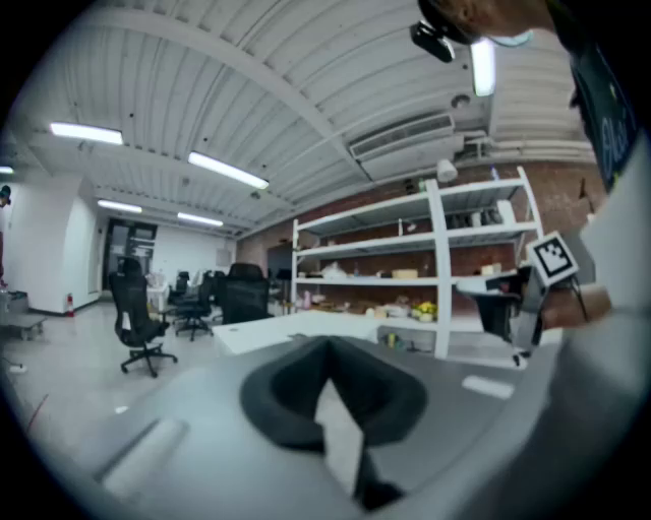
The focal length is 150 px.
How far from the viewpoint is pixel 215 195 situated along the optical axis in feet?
9.789

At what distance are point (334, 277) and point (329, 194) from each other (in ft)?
5.347

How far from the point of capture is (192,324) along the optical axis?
7.293ft

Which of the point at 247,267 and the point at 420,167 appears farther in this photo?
the point at 420,167

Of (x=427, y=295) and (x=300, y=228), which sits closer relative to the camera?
(x=427, y=295)

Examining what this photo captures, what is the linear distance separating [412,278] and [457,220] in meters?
0.807

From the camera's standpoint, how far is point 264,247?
425.9 cm

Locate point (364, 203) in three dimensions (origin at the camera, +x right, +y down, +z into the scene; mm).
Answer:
(657, -960, 2491)

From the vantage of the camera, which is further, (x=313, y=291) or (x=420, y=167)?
(x=313, y=291)

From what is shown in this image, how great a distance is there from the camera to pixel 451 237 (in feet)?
3.887

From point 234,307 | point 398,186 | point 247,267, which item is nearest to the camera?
point 234,307

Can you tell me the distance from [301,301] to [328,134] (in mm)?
2213

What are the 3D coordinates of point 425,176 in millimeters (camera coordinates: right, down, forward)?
(1448, -1219, 1841)

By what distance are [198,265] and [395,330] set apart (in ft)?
19.238

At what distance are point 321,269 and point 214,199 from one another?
318.7 centimetres

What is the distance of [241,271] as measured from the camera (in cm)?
136.4

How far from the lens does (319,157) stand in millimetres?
2175

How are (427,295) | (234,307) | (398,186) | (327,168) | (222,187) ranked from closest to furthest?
1. (234,307)
2. (427,295)
3. (398,186)
4. (327,168)
5. (222,187)

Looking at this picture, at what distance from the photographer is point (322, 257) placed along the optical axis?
104.38 inches

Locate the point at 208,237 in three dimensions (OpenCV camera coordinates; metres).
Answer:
(-4.298, -0.818, 4.743)

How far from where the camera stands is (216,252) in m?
4.927

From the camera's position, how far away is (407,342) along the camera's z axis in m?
1.718

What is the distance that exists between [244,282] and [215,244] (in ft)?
16.178
